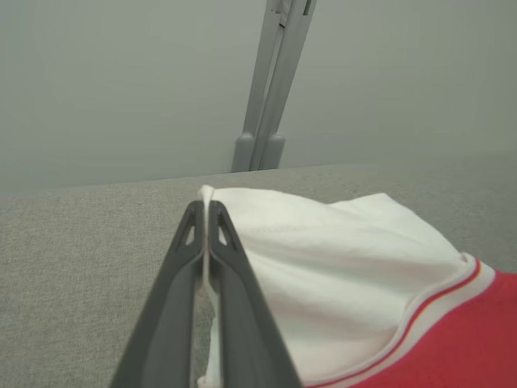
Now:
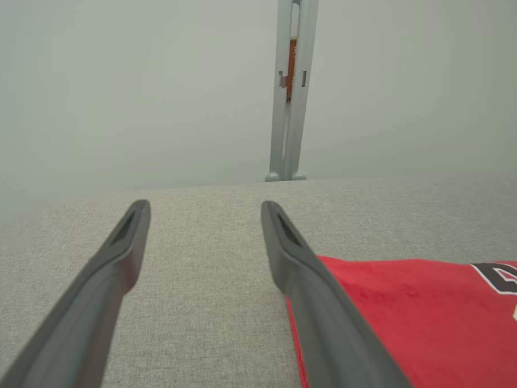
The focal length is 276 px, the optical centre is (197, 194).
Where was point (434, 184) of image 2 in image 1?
[490, 187]
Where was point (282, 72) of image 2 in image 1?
out of view
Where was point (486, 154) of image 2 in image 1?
[466, 117]
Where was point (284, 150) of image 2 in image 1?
[265, 103]
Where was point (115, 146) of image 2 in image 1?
[13, 89]
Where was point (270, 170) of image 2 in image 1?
[244, 130]
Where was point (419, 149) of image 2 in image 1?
[411, 108]
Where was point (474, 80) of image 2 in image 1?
[489, 30]
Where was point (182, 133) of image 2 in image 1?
[124, 72]
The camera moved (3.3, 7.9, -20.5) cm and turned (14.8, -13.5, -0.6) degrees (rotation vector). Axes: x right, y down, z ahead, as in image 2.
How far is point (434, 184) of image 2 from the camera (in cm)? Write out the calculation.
In image 1: (490, 187)
Lens distortion: too large to triangulate
Depth ≈ 41.3 cm
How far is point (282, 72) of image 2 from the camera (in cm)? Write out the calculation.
In image 1: out of view, so can't triangulate
Depth ≈ 64.7 cm
